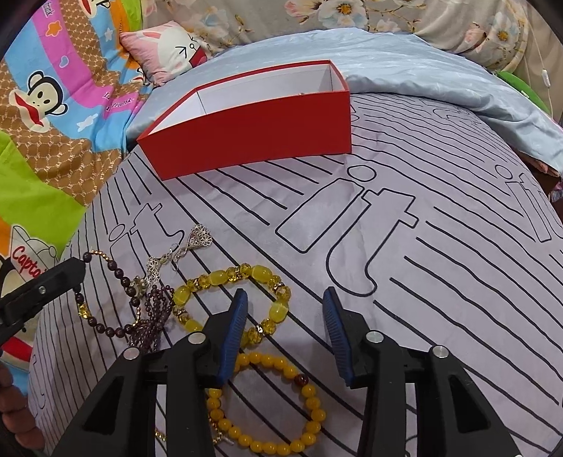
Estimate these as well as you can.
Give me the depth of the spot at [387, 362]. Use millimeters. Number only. 59
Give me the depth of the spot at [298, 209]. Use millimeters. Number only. 175
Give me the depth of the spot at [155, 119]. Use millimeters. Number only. 367
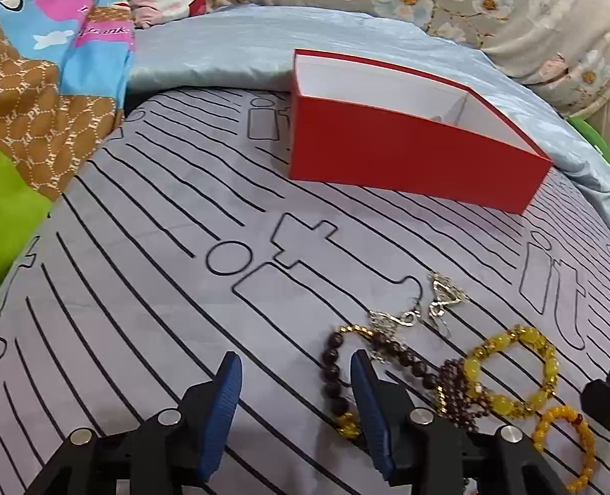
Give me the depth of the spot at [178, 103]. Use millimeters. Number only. 310
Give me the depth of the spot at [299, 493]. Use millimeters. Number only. 94
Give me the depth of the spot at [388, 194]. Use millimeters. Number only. 230
